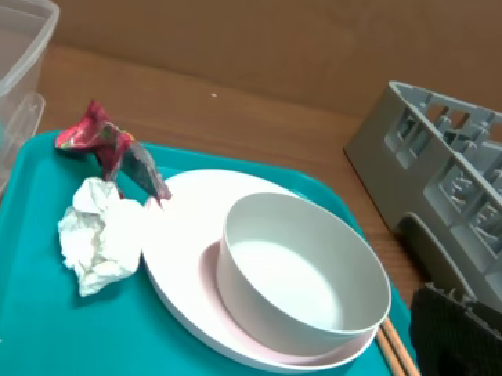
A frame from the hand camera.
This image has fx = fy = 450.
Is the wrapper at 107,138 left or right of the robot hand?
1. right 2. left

2

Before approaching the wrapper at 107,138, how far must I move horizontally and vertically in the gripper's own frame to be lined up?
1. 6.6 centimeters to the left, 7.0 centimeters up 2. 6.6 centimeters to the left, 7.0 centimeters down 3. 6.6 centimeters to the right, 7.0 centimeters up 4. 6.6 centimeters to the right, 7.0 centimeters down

2

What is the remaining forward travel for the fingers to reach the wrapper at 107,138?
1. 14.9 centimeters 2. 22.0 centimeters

2

